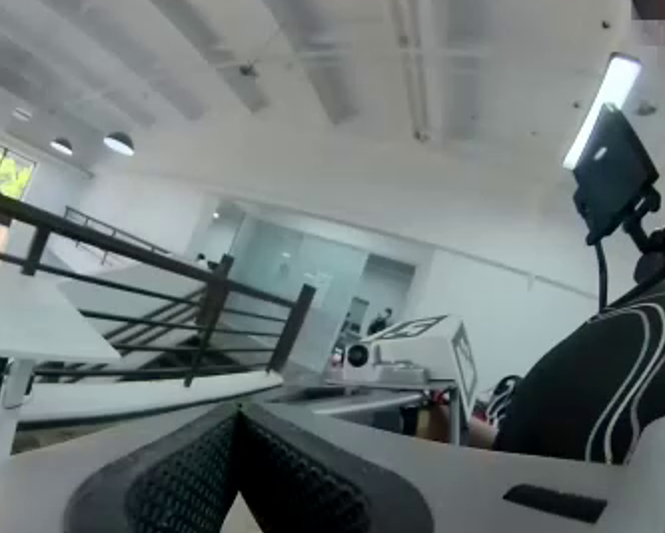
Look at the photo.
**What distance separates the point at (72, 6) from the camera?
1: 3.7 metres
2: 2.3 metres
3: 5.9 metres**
2

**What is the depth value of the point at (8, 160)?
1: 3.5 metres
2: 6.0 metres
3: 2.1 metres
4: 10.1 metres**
1

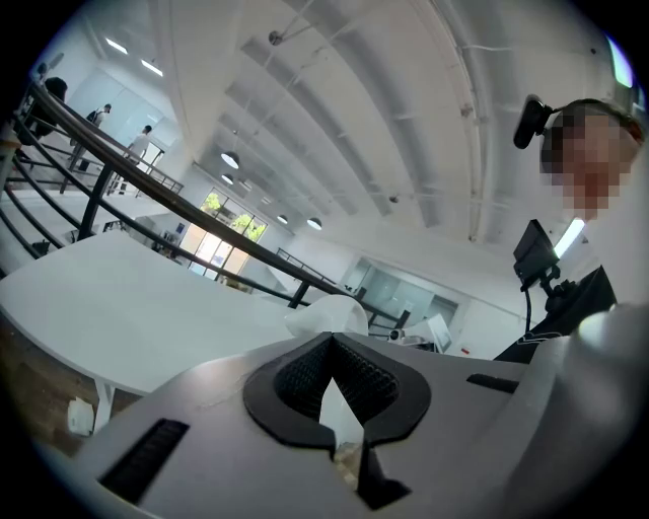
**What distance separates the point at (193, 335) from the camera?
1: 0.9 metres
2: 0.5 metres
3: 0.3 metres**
3

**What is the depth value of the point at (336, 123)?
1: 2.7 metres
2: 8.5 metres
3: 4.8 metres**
1

